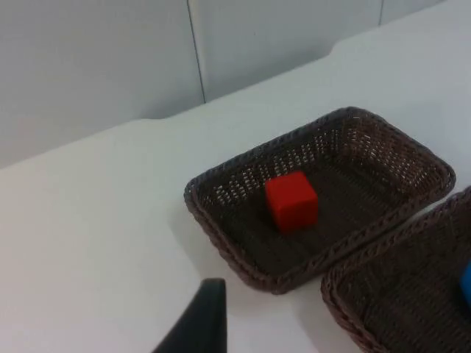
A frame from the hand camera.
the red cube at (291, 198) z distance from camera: 53.2 centimetres
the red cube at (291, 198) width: 5.7 centimetres
